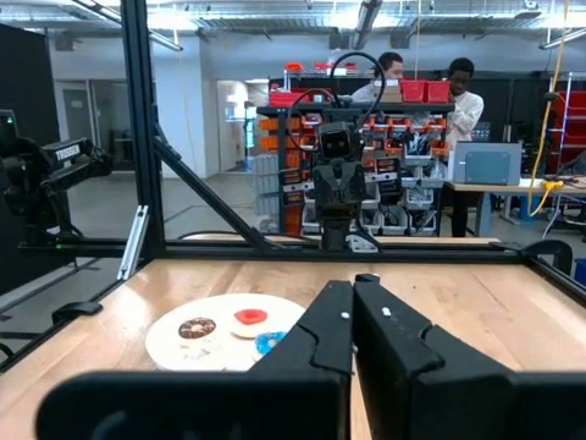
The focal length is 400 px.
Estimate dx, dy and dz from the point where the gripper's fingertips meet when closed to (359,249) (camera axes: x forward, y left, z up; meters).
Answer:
(0.661, -0.115, -0.039)

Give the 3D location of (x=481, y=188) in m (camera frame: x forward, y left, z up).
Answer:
(1.999, -0.975, 0.160)

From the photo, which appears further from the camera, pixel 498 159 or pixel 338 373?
pixel 498 159

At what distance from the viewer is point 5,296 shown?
2.586 m

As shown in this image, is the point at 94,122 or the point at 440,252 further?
the point at 94,122

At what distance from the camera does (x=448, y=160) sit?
219.2 centimetres

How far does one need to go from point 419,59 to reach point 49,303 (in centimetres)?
435.5

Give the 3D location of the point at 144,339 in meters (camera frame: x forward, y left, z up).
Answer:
(0.491, 0.181, -0.146)

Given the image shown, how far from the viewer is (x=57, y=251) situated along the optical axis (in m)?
0.815

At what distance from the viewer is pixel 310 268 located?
72.3 cm

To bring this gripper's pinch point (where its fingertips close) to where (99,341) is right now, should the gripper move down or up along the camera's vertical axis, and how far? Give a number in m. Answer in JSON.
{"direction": "down", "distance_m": 0.128}

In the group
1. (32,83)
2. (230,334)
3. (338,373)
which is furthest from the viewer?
(32,83)

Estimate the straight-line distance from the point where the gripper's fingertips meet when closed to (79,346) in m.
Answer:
0.477

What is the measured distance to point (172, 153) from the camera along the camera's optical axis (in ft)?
2.466

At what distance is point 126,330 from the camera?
0.513 metres

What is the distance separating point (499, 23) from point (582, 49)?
1025mm

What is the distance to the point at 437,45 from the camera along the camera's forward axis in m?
4.526

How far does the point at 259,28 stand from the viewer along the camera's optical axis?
4.793 metres

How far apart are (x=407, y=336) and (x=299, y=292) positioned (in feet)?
1.833

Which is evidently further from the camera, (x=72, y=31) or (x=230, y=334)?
(x=72, y=31)

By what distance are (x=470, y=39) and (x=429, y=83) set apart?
2974 mm

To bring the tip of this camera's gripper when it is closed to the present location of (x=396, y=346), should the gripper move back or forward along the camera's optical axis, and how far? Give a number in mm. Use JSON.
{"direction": "back", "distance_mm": 42}

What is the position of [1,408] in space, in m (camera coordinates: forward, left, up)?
(0.377, 0.269, -0.175)

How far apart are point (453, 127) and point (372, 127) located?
0.468 metres

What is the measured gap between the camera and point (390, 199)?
223.7cm

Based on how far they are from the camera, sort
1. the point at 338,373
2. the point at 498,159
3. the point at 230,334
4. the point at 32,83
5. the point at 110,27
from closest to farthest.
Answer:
the point at 338,373
the point at 230,334
the point at 498,159
the point at 32,83
the point at 110,27

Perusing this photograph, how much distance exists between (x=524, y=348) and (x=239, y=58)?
16.472ft
